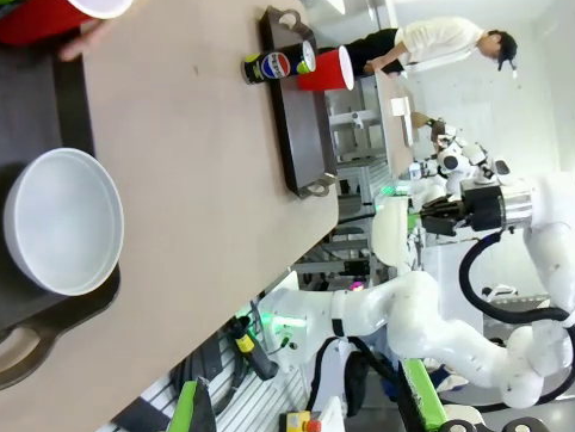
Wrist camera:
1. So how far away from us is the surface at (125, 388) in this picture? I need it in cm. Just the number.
45.5
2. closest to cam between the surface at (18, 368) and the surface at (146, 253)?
surface at (18, 368)
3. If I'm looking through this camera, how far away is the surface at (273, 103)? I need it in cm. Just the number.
90.8
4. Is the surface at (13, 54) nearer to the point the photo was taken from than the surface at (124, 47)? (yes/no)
Yes.
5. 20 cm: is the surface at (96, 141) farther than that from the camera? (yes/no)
Yes.
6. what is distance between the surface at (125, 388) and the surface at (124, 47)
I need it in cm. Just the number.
41.4
